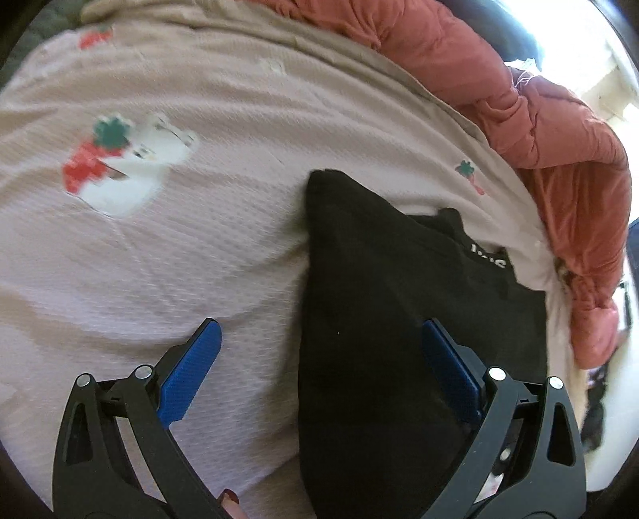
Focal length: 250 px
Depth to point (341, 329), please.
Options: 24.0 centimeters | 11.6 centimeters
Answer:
11.6 centimeters
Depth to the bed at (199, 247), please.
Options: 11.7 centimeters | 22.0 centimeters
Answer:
11.7 centimeters
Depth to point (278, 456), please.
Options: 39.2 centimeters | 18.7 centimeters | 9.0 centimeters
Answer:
9.0 centimeters
